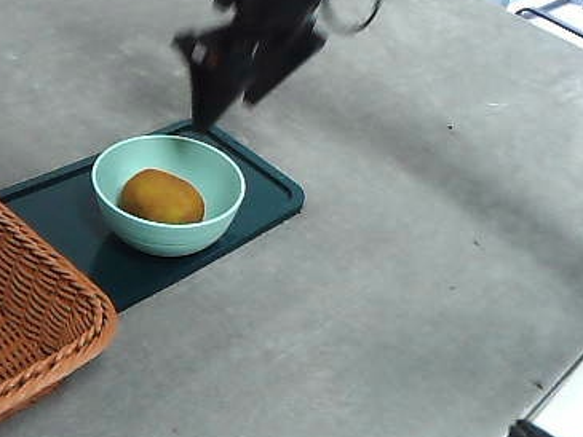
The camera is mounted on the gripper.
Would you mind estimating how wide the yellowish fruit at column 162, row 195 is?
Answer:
about 6.5 cm
